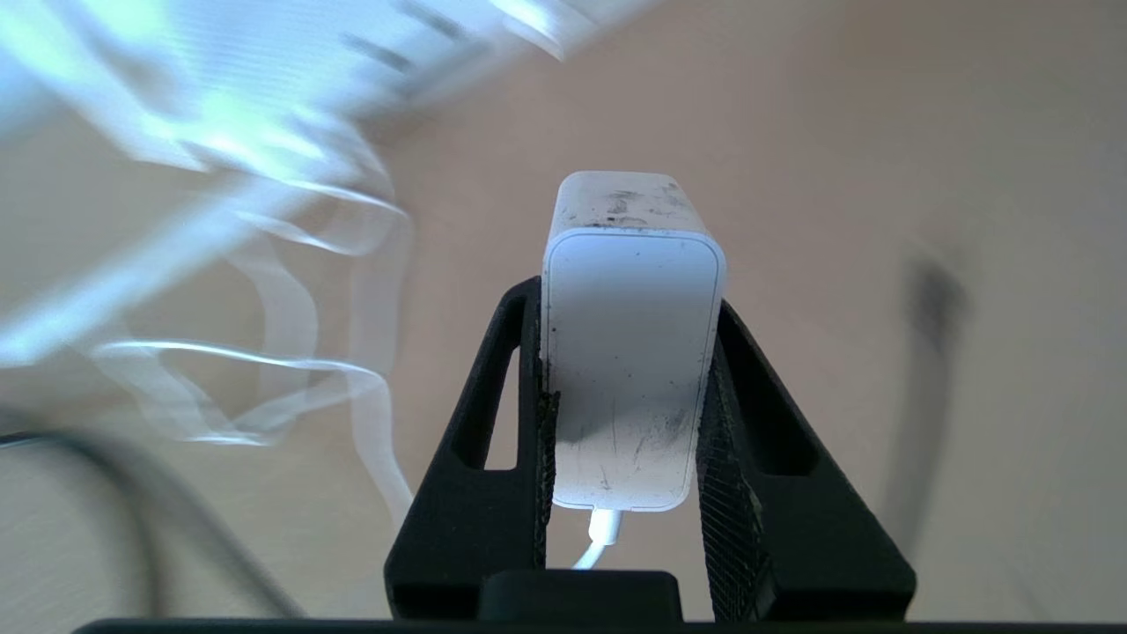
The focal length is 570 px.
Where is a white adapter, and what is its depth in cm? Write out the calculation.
Location: (629, 351)
Edges: (542, 346), (707, 372)
Size in the image = sqrt((707 - 542)^2 + (372 - 346)^2) = 167 px
Real size: about 2.9 cm
Depth = focal length * real size / size in the image = 570 * 2.9 / 167 = 9.9 cm
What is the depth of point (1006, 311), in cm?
28.5
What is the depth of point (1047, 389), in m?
0.272
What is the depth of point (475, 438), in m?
0.090
